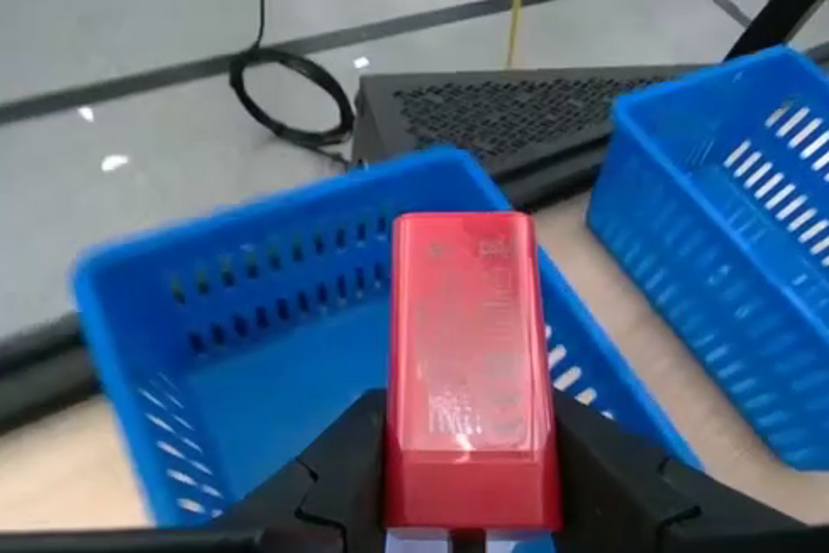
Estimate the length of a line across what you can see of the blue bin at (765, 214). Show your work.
Physical size ≈ 15.7 cm
Opposite edges: (765, 51), (765, 441)
Size in the image = 441 − 51 = 390 px
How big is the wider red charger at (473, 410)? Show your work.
Physical size ≈ 5.2 cm
Opposite edges: (473, 214), (473, 530)
Size in the image = 530 − 214 = 316 px
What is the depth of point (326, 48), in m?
1.551
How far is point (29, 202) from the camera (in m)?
1.155
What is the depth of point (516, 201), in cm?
21.9
